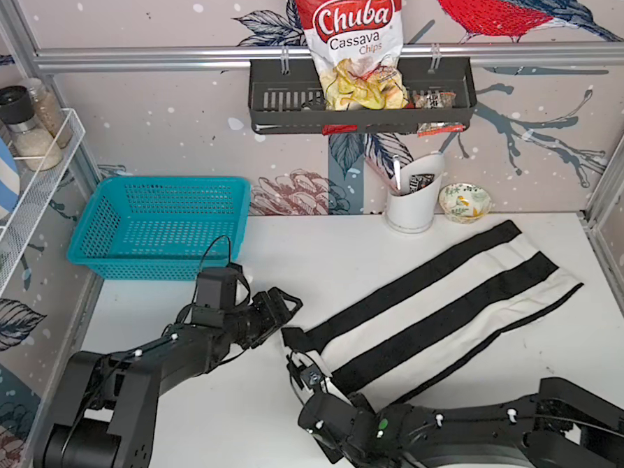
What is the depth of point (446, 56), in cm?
92.4
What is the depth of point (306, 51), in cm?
87.6
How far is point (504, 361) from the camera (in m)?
0.991
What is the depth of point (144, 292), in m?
1.097
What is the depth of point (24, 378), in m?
0.954
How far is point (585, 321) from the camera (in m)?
1.054
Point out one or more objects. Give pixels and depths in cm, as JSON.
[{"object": "black white striped pillowcase", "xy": [381, 344], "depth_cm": 100.2}, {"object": "black lid salt shaker", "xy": [14, 105], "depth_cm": 79.4}, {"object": "clear glass spice shaker", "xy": [47, 108], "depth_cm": 86.5}, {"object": "red Chuba cassava chips bag", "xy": [352, 16], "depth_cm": 80.7}, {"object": "small floral ceramic bowl", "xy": [460, 201], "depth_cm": 126.0}, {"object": "white utensil holder cup", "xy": [410, 209], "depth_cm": 115.9}]
